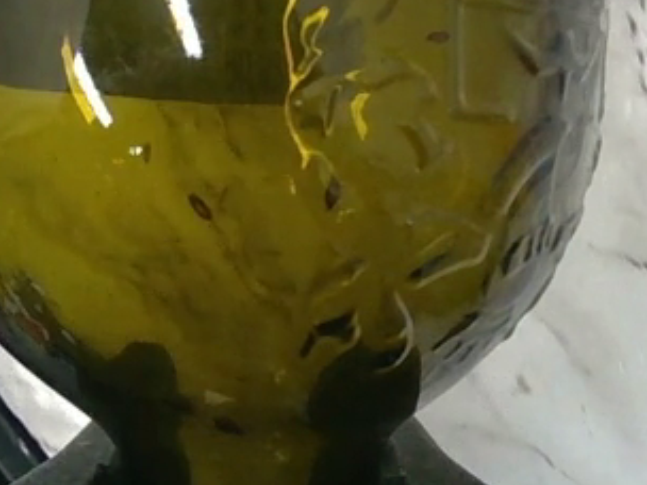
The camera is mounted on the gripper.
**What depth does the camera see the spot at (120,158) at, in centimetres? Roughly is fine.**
8 centimetres.

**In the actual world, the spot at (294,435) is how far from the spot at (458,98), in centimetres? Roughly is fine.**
4 centimetres.

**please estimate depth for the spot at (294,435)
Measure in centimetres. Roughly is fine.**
10 centimetres.

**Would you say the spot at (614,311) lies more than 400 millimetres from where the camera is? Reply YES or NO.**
NO.

